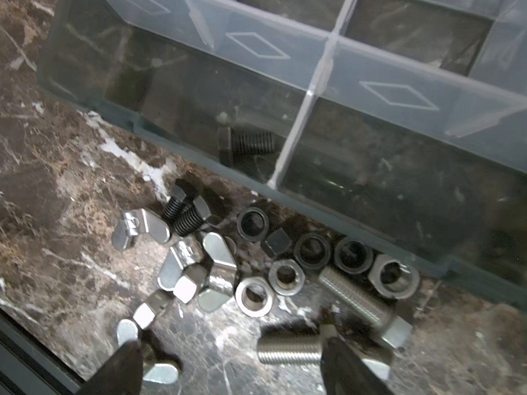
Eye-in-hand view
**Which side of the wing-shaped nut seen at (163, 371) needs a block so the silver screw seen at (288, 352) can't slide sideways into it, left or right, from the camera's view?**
Right.

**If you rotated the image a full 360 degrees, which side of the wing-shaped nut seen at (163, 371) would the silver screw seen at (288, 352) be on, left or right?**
Right.

